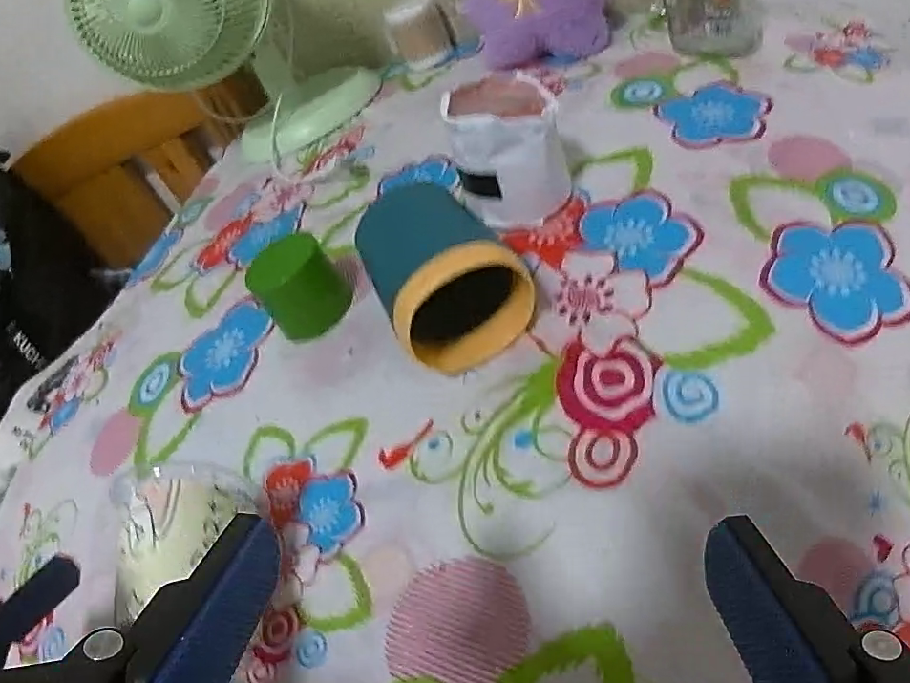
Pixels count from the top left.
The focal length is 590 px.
I'd like to know the width of the green cylinder at <291, 275>. Measure in inches.
1.8 inches
What's the camera's distance to the white pouch at <514, 172>? Measure in inches.
12.2 inches
Estimate how far the white pouch at <514, 172> lies from the green cylinder at <291, 275> in the physical scene. Measure in inches.
5.3 inches
Find the distance between the green cylinder at <291, 275> and the camera. Measure in inches.
12.1 inches
